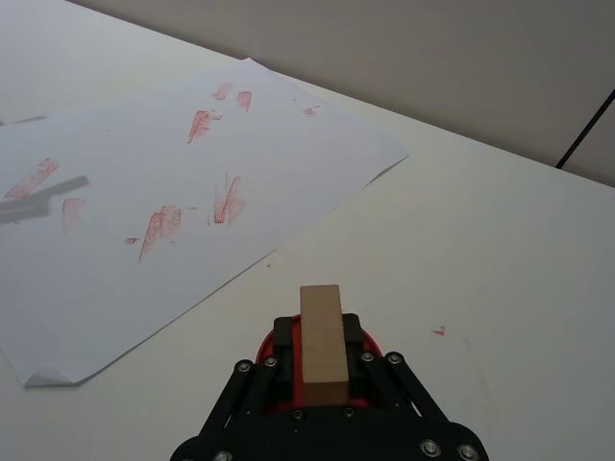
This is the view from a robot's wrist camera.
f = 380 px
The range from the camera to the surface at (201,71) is 38.5 cm.
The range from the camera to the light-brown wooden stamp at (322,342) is 15.0 cm.
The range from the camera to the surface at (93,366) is 18.3 cm.
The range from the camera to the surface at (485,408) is 19.7 cm.
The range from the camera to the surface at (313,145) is 33.0 cm.
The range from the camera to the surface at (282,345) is 15.4 cm.
